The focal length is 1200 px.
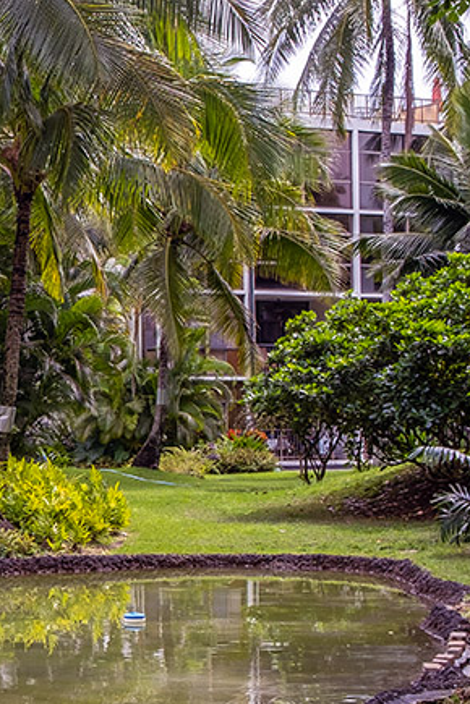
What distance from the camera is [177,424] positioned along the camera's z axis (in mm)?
29368

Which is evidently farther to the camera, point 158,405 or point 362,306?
point 158,405

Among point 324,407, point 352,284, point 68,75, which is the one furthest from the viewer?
point 352,284

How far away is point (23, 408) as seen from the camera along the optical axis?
23.6 metres

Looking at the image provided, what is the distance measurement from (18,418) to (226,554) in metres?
10.9

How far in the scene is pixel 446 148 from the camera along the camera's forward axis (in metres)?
24.8

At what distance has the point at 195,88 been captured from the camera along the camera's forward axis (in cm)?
1391

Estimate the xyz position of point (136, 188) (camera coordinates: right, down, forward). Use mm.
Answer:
(-1419, -2365, 17388)

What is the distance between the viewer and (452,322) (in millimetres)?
15706

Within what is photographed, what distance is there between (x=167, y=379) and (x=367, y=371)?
34.6ft

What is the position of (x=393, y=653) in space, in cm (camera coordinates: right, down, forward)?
(114, 218, 869)

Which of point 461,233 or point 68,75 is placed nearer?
point 68,75

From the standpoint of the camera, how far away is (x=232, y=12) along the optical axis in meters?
12.8

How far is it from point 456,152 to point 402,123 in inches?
807

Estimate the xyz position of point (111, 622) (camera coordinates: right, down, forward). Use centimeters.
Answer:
(-105, 228, 1009)

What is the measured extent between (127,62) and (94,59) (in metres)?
0.59

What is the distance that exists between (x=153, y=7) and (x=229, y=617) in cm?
657

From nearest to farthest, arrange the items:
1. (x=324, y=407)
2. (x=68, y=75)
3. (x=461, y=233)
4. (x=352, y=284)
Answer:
(x=68, y=75) < (x=324, y=407) < (x=461, y=233) < (x=352, y=284)

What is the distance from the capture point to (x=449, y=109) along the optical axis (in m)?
23.8

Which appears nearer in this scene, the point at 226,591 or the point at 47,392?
the point at 226,591

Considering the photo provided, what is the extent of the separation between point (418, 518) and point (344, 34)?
12.2m

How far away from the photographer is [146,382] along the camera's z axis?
1158 inches

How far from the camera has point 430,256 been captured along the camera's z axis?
23.2 m
